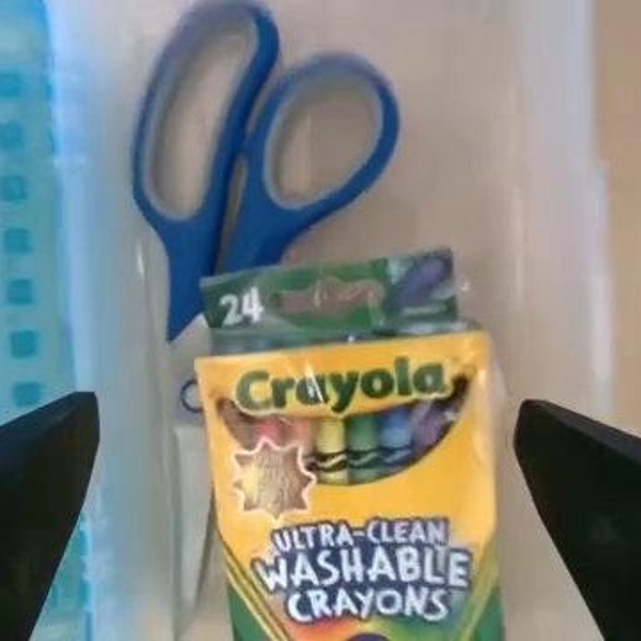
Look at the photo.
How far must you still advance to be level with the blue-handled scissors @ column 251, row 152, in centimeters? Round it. Approximately 8 centimeters
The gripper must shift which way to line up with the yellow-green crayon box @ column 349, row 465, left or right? Right
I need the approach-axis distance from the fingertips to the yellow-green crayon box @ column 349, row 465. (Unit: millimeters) Approximately 26 millimeters
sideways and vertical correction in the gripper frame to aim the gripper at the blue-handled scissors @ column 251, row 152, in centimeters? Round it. Left: 1 centimeter / up: 5 centimeters
